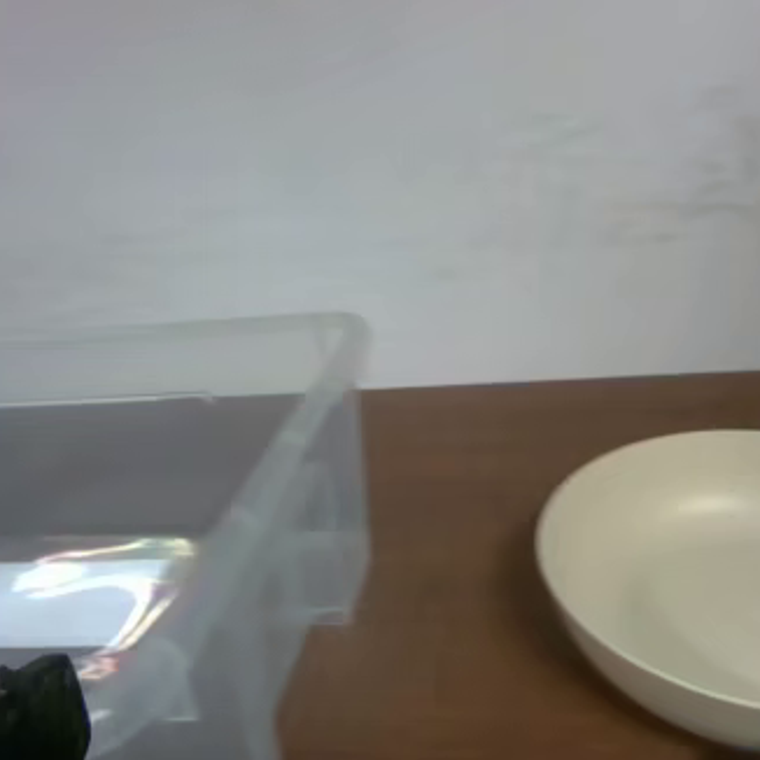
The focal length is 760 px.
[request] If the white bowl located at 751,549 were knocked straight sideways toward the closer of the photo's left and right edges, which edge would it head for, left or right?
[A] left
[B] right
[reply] B
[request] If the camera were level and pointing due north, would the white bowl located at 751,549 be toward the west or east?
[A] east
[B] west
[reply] A
